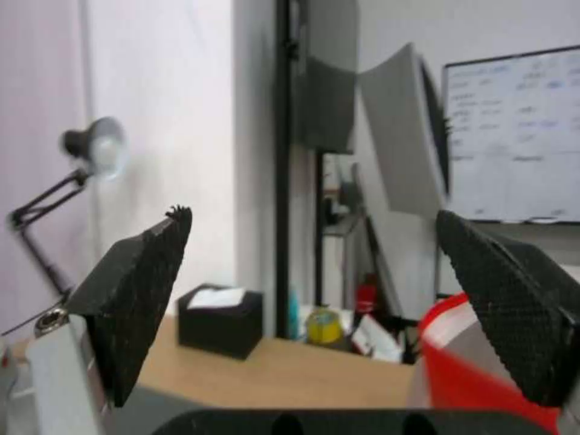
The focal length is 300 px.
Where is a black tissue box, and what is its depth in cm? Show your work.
Location: (228, 331)
Edges: (178, 313), (262, 328)
Apparent size = sqrt((262 - 178)**2 + (328 - 313)**2) = 85 px
True size ~ 21.7 cm
Depth = focal length * true size / apparent size = 300 * 21.7 / 85 = 76.6 cm
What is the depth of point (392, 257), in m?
3.035
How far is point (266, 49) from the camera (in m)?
0.940
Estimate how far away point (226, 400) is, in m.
0.599
